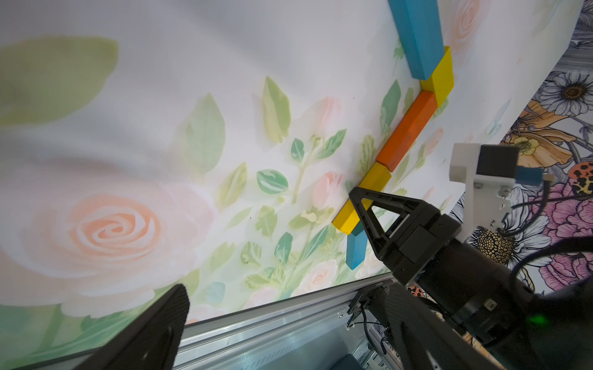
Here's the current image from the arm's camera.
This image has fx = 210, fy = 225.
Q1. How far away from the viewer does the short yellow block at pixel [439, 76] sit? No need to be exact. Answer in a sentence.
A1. The depth at the short yellow block at pixel [439, 76] is 21cm.

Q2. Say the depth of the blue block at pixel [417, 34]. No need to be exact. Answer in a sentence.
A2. The blue block at pixel [417, 34] lies at roughly 17cm from the camera.

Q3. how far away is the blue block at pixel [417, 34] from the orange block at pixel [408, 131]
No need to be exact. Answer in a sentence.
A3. The blue block at pixel [417, 34] lies at a distance from the orange block at pixel [408, 131] of about 9cm.

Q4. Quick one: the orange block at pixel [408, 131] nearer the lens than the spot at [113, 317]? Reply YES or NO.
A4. NO

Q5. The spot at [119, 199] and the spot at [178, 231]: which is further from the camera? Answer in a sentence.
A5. In terms of distance to the camera, between the spot at [119, 199] and the spot at [178, 231] the larger belongs to the spot at [178, 231].

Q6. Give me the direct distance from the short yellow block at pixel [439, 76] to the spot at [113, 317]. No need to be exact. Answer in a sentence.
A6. As the crow flies, the short yellow block at pixel [439, 76] to the spot at [113, 317] is 34cm.

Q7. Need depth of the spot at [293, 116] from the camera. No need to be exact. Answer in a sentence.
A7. The estimated depth of the spot at [293, 116] from the camera is 15cm.

